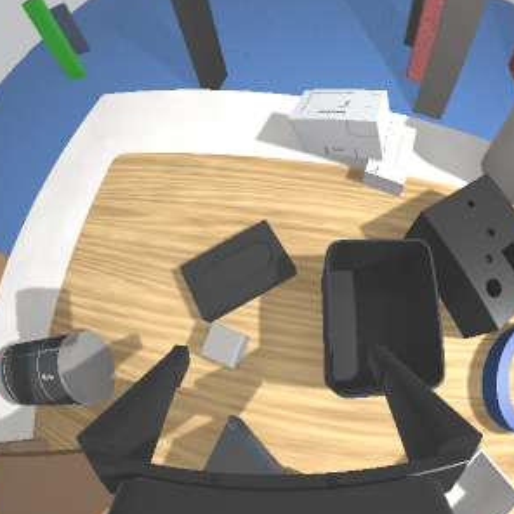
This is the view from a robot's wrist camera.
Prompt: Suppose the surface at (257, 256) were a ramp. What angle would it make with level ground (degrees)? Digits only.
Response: 0

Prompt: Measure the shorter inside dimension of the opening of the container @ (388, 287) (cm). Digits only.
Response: 7.0

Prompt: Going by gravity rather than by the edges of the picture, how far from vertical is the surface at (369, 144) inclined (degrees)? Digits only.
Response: 0

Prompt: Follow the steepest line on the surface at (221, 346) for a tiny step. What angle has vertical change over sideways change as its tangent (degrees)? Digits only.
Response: 0

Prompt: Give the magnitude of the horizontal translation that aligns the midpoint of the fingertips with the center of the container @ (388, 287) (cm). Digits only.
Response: 7.0

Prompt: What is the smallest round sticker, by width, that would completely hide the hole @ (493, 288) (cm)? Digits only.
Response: 1.5

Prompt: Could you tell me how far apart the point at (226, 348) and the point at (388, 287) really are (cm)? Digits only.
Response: 13.9

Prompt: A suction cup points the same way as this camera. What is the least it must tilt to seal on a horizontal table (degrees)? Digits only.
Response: 23

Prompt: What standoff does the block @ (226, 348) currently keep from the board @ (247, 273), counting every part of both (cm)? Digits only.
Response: 0.7

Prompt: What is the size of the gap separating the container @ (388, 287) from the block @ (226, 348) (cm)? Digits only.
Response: 5.8

